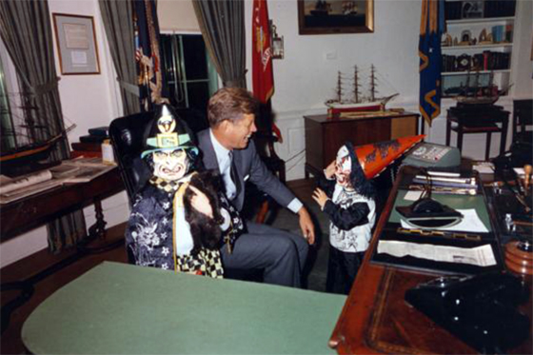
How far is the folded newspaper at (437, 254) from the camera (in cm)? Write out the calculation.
Edge pixels: (377, 251), (495, 256)
Real size parallel to the image plane ~ 36.8 cm
Size in pixels = sqrt((495 - 377)**2 + (256 - 251)**2) = 118 px
Focal length ~ 410 px
Depth = focal length * real size / size in pixels = 410 * 36.8 / 118 = 127.9 cm
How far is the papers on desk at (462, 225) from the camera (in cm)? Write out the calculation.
Edge pixels: (400, 220), (485, 225)
Real size parallel to the image plane ~ 31.0 cm
Size in pixels = sqrt((485 - 400)**2 + (225 - 220)**2) = 85 px
Depth = focal length * real size / size in pixels = 410 * 31.0 / 85 = 149.5 cm
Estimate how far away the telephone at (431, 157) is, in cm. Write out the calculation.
Edge pixels: (405, 155), (461, 161)
Real size parallel to the image plane ~ 31.7 cm
Size in pixels = sqrt((461 - 405)**2 + (161 - 155)**2) = 56 px
Depth = focal length * real size / size in pixels = 410 * 31.7 / 56 = 232.1 cm
